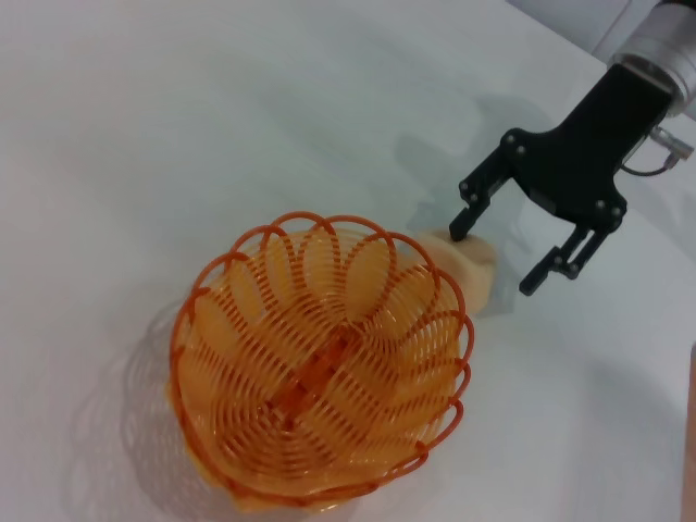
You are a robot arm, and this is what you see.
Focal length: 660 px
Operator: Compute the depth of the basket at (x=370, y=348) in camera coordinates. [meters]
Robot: 0.363 m.
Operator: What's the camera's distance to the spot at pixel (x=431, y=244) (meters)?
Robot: 0.418 m.
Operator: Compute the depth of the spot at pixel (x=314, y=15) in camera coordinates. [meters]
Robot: 0.610 m.
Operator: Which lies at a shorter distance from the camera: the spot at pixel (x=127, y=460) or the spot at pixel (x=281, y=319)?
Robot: The spot at pixel (x=127, y=460).
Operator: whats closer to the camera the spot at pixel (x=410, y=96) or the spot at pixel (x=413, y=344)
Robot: The spot at pixel (x=413, y=344).
